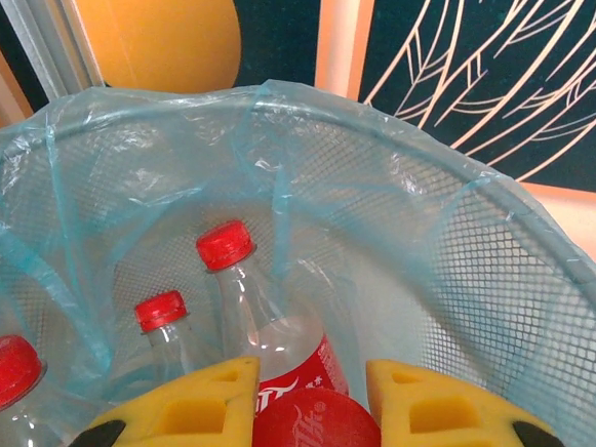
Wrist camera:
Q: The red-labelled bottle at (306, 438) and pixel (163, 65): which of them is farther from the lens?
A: pixel (163, 65)
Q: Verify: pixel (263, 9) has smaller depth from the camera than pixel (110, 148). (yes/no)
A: no
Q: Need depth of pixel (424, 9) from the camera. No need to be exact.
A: about 31 cm
